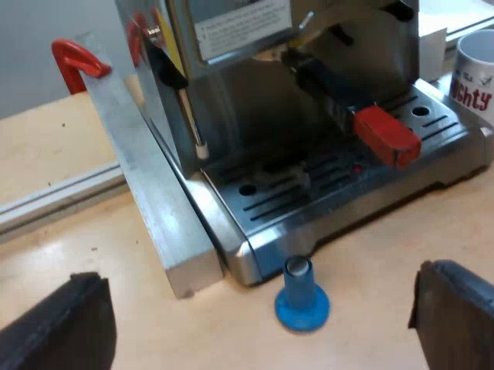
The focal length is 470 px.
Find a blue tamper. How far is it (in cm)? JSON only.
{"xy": [302, 297], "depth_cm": 40.1}
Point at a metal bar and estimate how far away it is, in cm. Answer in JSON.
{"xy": [147, 193], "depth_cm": 50.6}
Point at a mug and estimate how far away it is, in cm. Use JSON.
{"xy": [475, 77], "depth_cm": 53.7}
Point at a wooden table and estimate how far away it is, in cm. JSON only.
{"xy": [401, 254], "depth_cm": 46.8}
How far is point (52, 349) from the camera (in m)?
0.089
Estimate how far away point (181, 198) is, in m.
0.494
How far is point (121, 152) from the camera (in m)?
0.563
